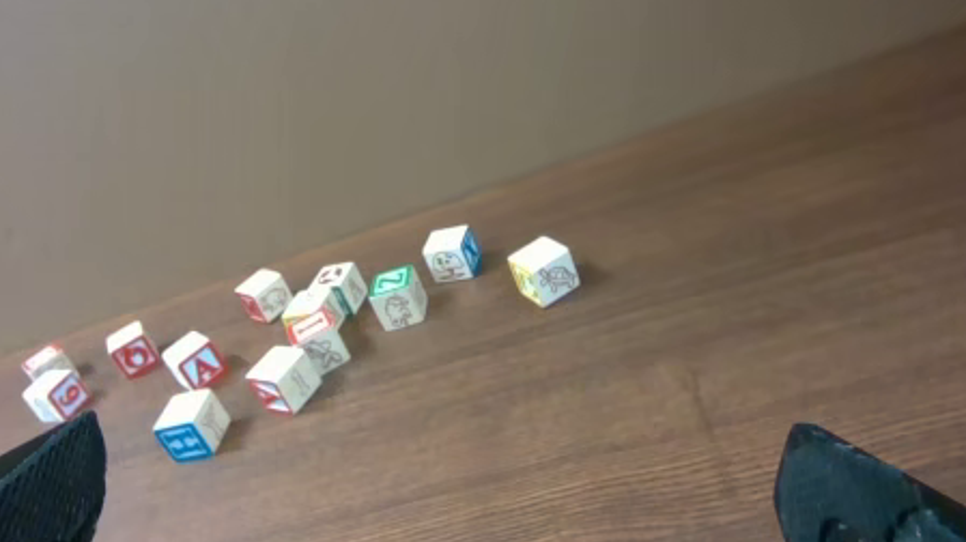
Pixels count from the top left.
left/right shift for the small whitish wooden letter cube near <541, 263>:
right 6.1 centimeters
